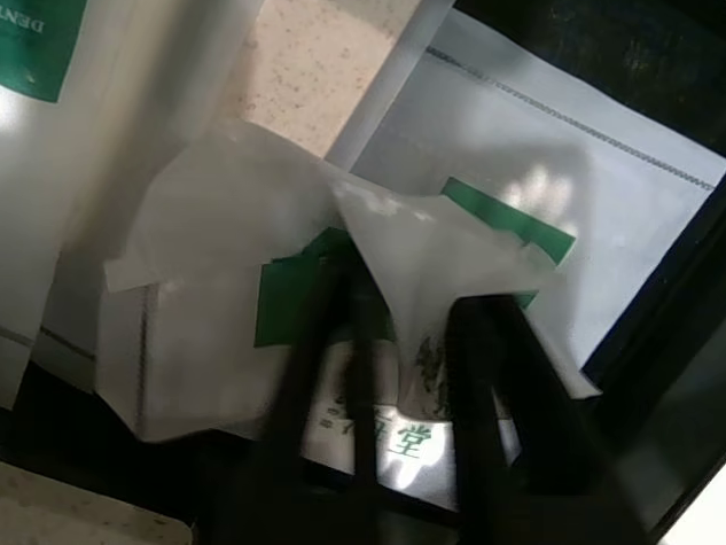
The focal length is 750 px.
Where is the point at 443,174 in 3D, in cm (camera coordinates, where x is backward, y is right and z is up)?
(-14.4, 1.5, 1.9)

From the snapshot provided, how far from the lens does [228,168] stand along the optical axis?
12.4 centimetres

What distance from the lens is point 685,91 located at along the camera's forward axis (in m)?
0.145

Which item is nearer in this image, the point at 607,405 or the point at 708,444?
the point at 708,444

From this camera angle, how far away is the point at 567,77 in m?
0.141

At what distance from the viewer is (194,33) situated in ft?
0.419

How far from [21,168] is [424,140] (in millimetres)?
71

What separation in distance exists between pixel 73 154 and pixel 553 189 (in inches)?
3.49

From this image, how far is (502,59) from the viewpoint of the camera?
13.8 cm

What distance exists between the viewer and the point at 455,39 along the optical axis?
5.33 inches

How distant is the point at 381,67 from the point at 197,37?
0.107 feet

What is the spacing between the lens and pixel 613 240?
15.2 centimetres

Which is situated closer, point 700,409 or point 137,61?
point 137,61

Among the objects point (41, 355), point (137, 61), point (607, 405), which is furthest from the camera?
point (607, 405)

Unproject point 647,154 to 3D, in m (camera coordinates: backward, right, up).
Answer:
(-0.147, 0.056, 0.023)

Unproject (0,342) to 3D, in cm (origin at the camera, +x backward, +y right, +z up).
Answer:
(-13.5, -6.7, -1.3)

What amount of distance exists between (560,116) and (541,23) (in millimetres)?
17

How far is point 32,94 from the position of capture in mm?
117

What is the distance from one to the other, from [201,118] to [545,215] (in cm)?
6.9

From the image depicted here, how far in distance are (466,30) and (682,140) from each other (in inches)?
1.93

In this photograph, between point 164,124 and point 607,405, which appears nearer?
point 164,124

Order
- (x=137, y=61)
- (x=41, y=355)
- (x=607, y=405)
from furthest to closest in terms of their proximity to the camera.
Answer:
(x=607, y=405) → (x=41, y=355) → (x=137, y=61)

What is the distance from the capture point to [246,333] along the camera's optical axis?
0.427 feet
